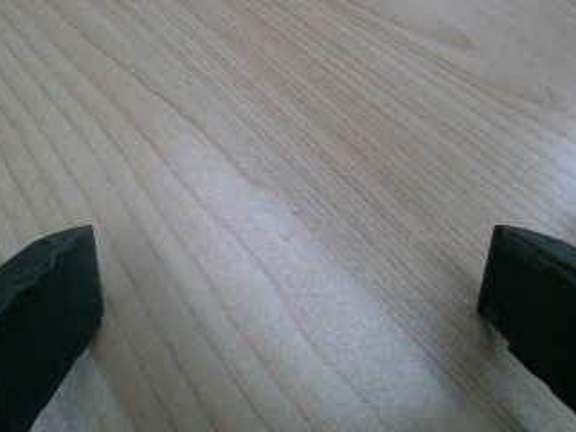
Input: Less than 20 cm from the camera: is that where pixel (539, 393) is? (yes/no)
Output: yes
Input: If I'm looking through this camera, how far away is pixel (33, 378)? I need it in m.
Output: 0.06 m
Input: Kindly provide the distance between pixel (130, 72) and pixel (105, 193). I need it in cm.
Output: 5 cm
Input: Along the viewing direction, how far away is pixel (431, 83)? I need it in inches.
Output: 5 in
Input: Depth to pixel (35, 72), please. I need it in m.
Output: 0.12 m
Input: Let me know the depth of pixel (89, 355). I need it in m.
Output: 0.09 m
